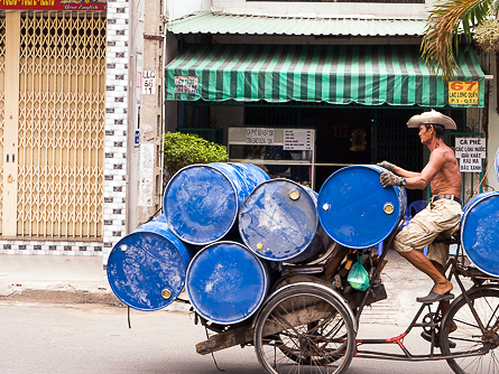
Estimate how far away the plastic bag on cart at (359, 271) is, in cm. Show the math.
Edge pixels: (357, 252), (363, 291)
Physical size ≈ 28.1 cm
Size in pixels = √((363 − 357)² + (291 − 252)²) = 39 px
Focal length ≈ 670 px
Distance = focal length × physical size / size in pixels = 670 × 28.1 / 39 = 482.7 cm
